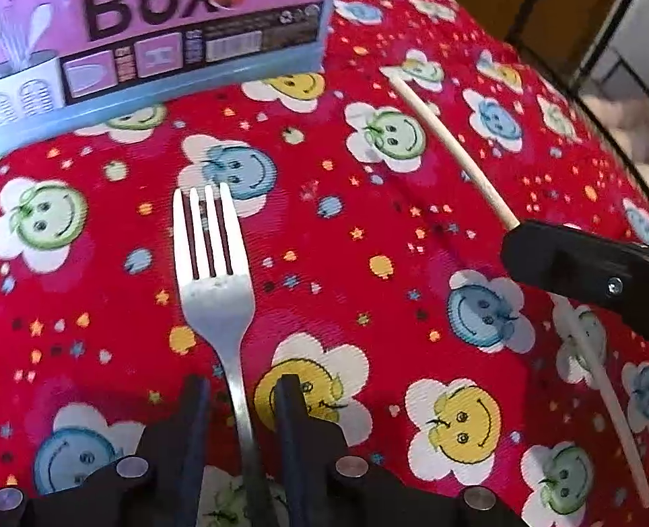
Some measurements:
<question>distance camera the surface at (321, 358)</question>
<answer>The depth is 12.8 cm.</answer>
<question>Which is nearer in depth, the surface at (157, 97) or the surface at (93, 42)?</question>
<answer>The surface at (93, 42), I think.</answer>
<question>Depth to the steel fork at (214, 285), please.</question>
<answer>Somewhere near 13.2 cm.</answer>
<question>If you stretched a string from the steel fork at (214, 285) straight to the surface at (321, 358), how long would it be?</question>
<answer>4.2 cm or so.</answer>
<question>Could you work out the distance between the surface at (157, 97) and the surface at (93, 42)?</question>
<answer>4.2 cm or so.</answer>
